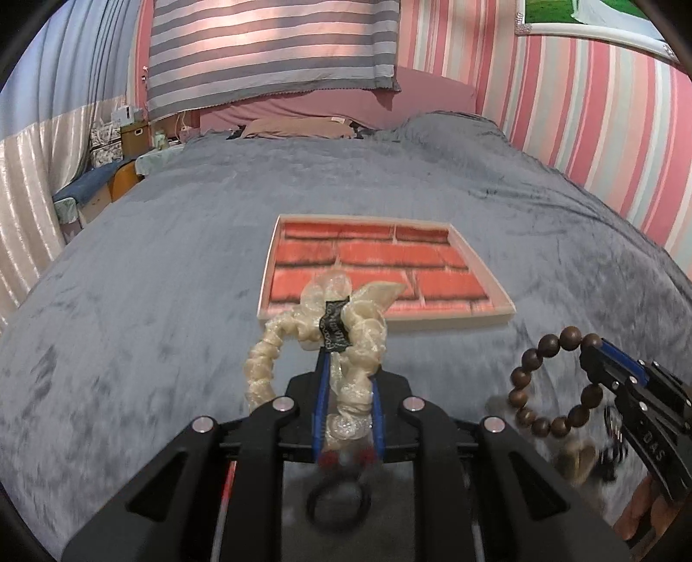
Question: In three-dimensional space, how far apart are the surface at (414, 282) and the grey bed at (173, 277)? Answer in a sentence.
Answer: The vector from the surface at (414, 282) to the grey bed at (173, 277) has a length of 37.0 cm.

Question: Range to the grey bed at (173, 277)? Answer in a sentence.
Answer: The grey bed at (173, 277) sits 34.8 cm from the camera.

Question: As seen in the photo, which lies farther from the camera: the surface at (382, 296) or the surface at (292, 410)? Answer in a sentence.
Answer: Of the two, the surface at (382, 296) and the surface at (292, 410), the farther is the surface at (382, 296).

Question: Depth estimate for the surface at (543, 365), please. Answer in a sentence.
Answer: From where the picture was taken, the surface at (543, 365) is about 27.6 cm away.

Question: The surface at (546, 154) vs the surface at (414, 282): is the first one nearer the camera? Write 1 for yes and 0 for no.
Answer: 0

